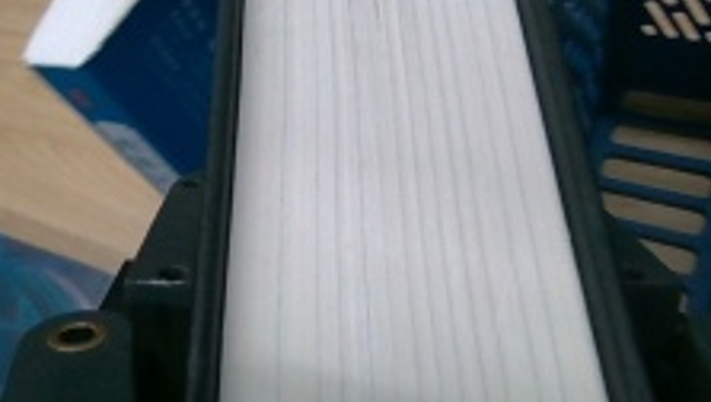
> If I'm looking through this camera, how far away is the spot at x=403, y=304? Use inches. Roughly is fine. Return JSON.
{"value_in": 3}
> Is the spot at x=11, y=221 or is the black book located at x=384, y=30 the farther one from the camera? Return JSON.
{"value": "spot at x=11, y=221"}
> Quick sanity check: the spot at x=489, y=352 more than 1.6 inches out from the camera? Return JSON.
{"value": true}
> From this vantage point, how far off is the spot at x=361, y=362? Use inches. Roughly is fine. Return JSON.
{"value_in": 3}
